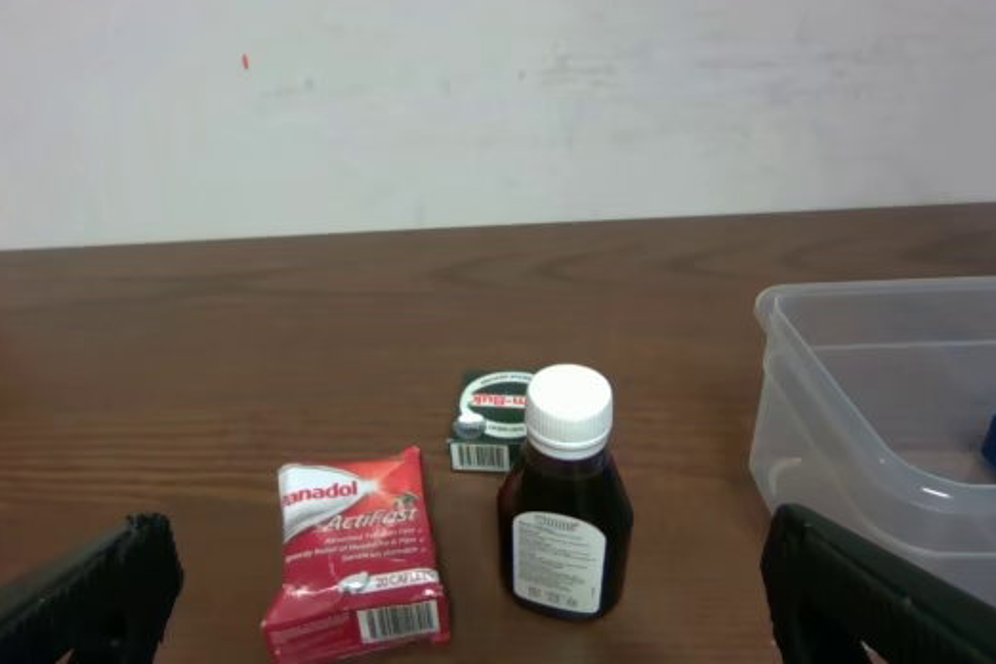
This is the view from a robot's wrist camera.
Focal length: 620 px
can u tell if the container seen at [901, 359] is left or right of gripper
Right
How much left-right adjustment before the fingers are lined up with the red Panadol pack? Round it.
Left by 4cm
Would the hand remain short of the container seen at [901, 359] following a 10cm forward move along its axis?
Yes
